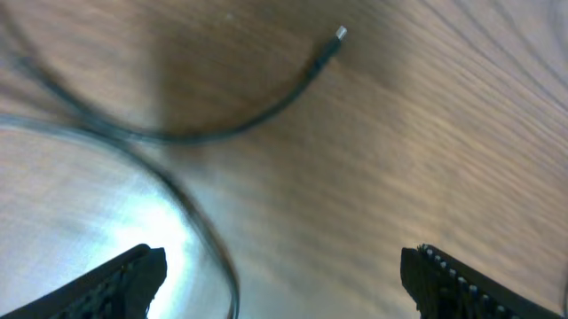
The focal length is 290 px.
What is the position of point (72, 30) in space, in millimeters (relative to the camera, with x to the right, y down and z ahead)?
(-101, -62, 135)

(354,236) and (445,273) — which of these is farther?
(354,236)

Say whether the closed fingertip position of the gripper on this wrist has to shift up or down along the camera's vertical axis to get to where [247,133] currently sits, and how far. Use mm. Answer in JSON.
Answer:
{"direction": "up", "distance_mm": 49}

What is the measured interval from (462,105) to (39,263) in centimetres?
26.8

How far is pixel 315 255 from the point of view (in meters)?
0.186

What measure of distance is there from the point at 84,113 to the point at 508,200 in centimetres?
28.6

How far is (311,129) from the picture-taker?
6.75 inches

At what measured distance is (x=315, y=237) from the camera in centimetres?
18.4

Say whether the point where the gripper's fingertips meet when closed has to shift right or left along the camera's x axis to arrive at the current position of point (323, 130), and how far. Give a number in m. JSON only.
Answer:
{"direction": "right", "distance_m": 0.023}

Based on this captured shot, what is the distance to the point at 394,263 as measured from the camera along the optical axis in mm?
202

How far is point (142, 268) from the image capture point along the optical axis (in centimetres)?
8.7

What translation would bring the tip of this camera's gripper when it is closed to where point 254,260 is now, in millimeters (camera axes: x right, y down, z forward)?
(-19, 28, 82)

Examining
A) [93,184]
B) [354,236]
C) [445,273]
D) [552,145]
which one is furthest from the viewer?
[552,145]

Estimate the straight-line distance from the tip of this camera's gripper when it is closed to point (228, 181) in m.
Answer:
0.080

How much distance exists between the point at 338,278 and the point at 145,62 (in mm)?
174

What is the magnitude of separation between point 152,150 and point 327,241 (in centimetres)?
11.9

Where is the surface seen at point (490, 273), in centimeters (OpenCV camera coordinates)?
(16.2, 9.0, 22.6)

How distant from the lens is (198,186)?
0.161 m

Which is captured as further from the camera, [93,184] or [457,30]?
[457,30]

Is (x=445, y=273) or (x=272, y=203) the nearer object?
(x=445, y=273)

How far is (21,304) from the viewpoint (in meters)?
0.150

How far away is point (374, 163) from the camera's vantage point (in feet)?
0.608

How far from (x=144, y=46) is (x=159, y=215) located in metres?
0.089

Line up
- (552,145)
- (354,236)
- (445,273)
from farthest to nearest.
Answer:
(552,145), (354,236), (445,273)

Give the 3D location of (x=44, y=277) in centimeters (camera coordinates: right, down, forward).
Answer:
(-12.7, 6.2, 15.0)

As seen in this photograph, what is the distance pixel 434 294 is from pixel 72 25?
18.5 cm

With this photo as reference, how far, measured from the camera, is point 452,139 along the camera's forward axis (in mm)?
196
